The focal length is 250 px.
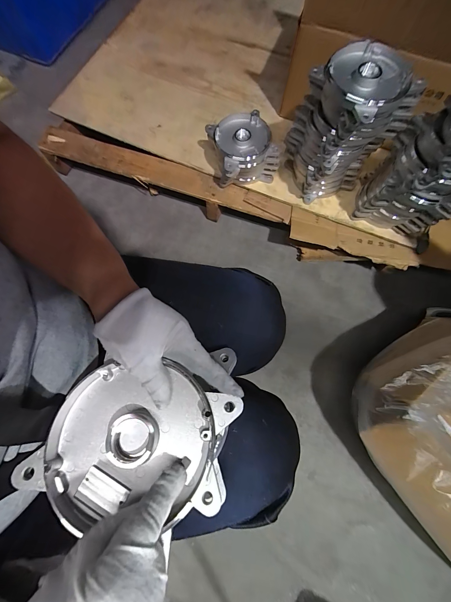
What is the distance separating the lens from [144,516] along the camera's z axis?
0.168 metres

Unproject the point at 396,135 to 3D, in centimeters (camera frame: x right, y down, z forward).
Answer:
(33.0, -31.8, 48.7)

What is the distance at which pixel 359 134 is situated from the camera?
1.542 feet

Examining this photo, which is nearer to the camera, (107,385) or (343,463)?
(107,385)

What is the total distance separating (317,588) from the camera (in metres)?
0.523

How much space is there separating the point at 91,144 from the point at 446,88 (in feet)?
2.883

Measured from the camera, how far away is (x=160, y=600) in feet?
0.478

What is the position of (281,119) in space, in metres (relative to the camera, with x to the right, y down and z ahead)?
(0.163, -0.525, 0.733)

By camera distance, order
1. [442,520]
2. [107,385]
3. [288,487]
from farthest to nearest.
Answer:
[442,520] → [288,487] → [107,385]

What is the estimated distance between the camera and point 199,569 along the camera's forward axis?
0.529 meters

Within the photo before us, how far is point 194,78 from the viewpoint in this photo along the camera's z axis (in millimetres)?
781

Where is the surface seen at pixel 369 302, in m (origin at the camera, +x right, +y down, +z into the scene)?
(0.399, 0.003, 0.698)

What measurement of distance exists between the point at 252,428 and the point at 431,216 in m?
0.577

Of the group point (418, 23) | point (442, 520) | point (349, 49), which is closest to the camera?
point (442, 520)

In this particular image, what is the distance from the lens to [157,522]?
0.560 feet

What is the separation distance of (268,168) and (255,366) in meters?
0.523

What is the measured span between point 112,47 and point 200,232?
2.097 ft

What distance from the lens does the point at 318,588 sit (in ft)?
1.716

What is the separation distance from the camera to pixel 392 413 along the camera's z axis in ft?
1.415

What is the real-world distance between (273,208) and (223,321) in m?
0.477

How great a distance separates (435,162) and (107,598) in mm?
634

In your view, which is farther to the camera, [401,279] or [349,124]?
[401,279]

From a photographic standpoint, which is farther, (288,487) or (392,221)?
(392,221)
